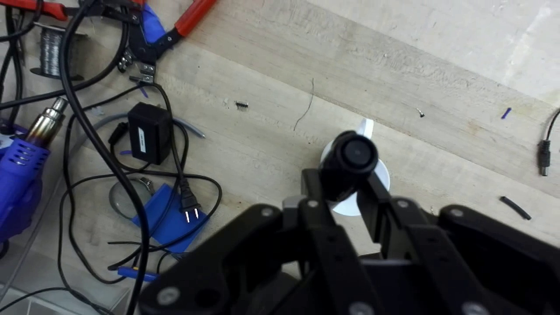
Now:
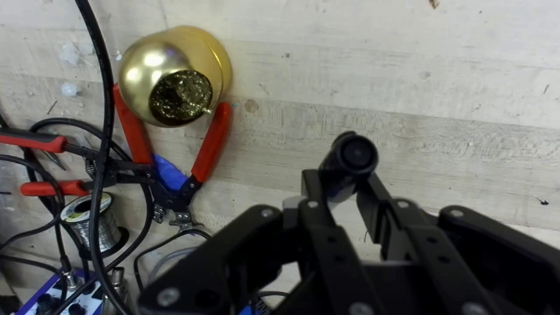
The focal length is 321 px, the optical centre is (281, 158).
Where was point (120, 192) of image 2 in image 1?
[93, 34]
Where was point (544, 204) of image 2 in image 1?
[422, 116]
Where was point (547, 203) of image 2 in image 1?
[423, 116]
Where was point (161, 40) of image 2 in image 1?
out of view
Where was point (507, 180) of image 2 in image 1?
[403, 92]
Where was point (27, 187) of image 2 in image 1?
out of view
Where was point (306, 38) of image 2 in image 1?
out of view
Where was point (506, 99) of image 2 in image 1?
[411, 26]
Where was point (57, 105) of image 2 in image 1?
out of view
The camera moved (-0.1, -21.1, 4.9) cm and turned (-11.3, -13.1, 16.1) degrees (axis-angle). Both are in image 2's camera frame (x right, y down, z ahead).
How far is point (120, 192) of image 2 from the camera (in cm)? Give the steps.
In image 1: (93, 34)
Lens distortion: small
With the camera's turn undone = (93, 34) rotated by (11.3, 13.1, -16.1) degrees = (137, 22)
Parallax in y = 22 - 192 = -170 px
Pixels from centre = 22 - 158 = -136 px
Depth = (focal length × move down - pixels from centre × move ahead) / parallax = (321 × (-21.1) - (-136) × 4.9) / (-170) = (-6773.1 - (-666.4)) / (-170) = -6106.7 / (-170) = 35.9 cm
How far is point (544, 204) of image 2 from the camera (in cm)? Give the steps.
In image 1: (422, 116)
Lens distortion: small
With the camera's turn undone = (422, 116) rotated by (11.3, 13.1, -16.1) degrees = (502, -20)
Parallax in y = -20 - 204 = -224 px
Pixels from centre = -20 - 158 = -178 px
Depth = (focal length × move down - pixels from centre × move ahead) / parallax = (321 × (-21.1) - (-178) × 4.9) / (-224) = (-6773.1 - (-872.2)) / (-224) = -5900.9 / (-224) = 26.3 cm
